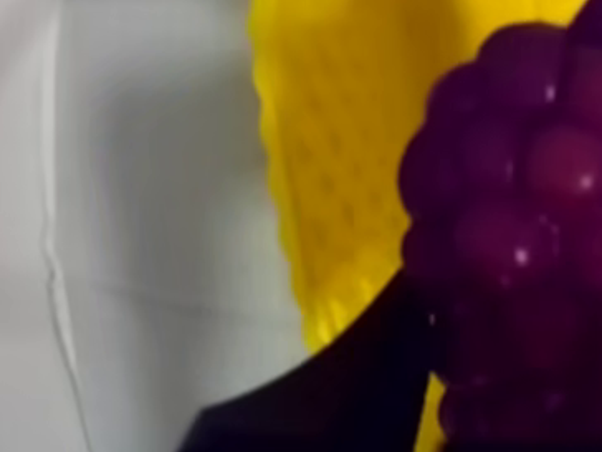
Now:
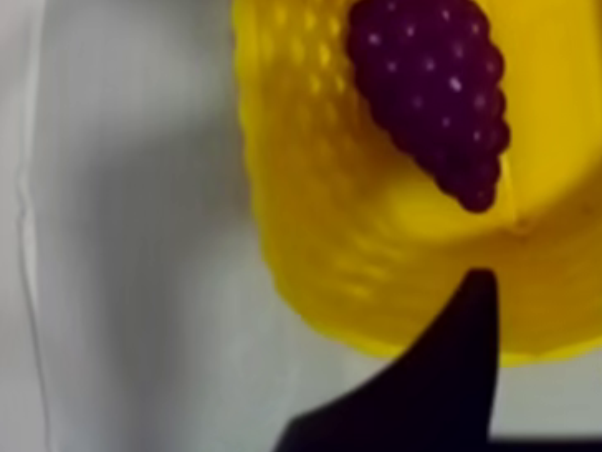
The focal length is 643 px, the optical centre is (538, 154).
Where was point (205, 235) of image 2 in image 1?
[247, 305]
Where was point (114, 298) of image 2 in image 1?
[156, 363]
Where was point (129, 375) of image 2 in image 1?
[177, 435]
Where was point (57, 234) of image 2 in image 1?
[89, 298]
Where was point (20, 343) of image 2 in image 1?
[61, 401]
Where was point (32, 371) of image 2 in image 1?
[75, 427]
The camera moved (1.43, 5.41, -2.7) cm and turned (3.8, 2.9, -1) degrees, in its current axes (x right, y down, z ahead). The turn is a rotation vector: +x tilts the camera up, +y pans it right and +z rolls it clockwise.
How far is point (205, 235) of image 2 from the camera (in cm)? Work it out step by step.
In image 1: (247, 305)
Lens distortion: too large to triangulate
Estimated depth ≈ 33.2 cm
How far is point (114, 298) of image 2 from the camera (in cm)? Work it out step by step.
In image 1: (156, 363)
Lens distortion: too large to triangulate
Estimated depth ≈ 33.2 cm
